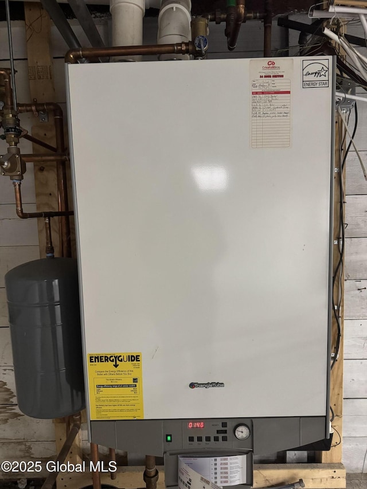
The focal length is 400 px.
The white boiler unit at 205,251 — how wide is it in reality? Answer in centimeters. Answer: About 56.4cm
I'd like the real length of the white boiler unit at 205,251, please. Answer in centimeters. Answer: About 86.5cm
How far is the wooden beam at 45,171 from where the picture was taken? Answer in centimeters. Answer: About 127.8cm
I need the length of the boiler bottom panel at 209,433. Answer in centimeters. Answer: About 54.6cm
